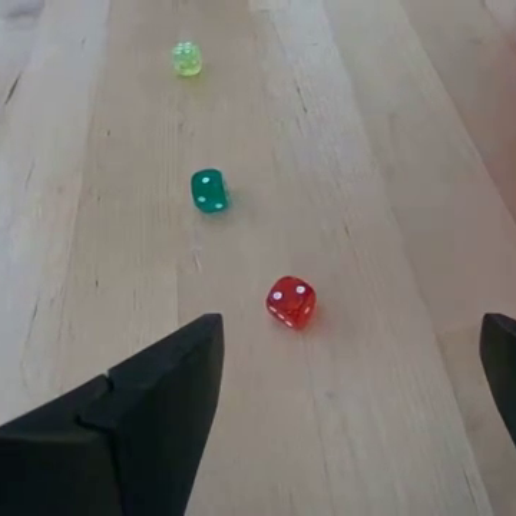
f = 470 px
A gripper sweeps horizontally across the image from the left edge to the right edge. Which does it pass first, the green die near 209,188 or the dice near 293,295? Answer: the green die
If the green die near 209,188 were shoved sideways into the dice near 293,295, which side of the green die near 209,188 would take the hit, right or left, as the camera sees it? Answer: right
